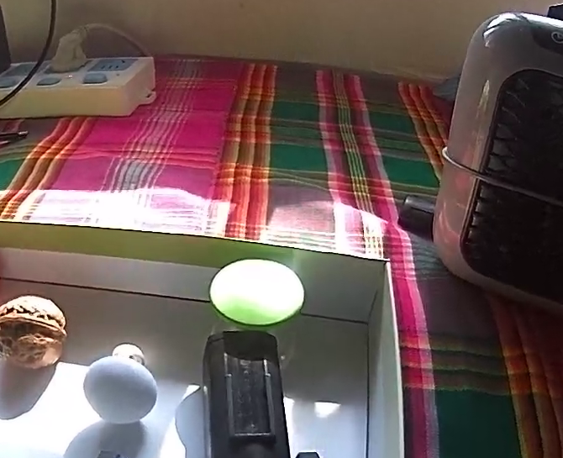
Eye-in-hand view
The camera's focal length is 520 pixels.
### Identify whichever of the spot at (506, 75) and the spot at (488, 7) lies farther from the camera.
the spot at (488, 7)

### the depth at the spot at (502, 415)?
18.6 centimeters

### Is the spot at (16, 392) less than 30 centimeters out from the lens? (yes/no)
yes

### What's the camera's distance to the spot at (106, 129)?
35.2 centimeters

